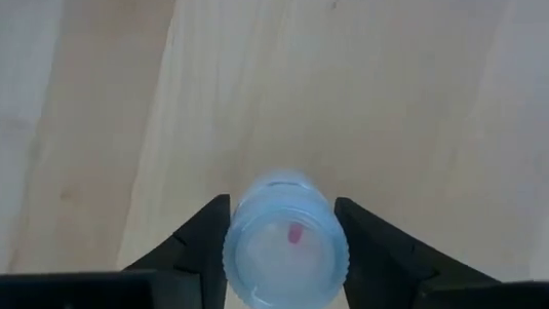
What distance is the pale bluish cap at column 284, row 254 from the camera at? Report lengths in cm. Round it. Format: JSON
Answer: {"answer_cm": 9}
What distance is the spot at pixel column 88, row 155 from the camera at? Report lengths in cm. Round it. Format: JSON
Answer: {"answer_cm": 15}
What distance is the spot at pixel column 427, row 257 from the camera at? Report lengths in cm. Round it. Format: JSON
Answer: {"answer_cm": 7}
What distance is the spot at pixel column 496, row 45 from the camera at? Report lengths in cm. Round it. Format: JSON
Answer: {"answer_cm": 15}
